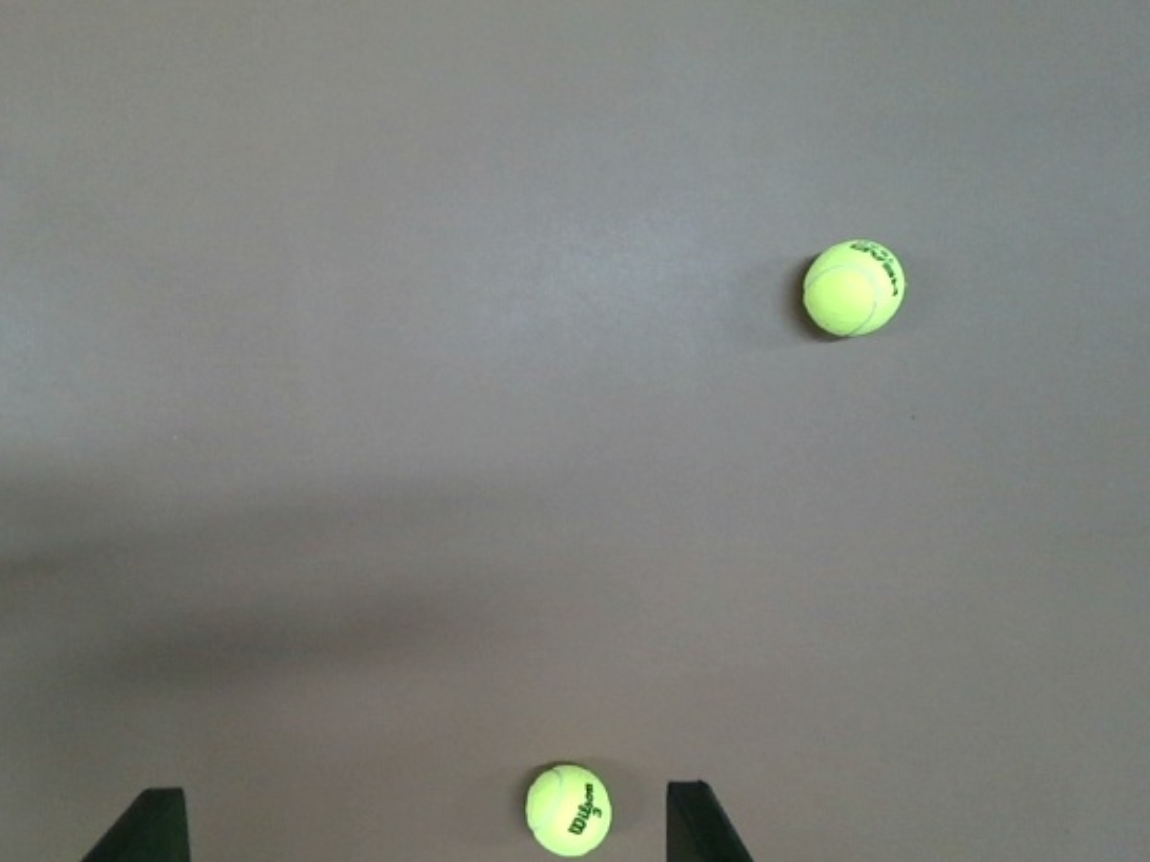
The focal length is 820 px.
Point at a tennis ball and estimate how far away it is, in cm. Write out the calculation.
Position in the image: (852, 280)
Opposite edges: (804, 288), (905, 288)
Apparent span = 905 − 804 = 101 px
Actual span ≈ 6.8 cm
Depth = focal length × actual span ÷ apparent span = 820 × 6.8 ÷ 101 = 55.2 cm
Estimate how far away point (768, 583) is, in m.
0.65
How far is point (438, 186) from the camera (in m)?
0.61
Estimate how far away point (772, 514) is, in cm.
64.4
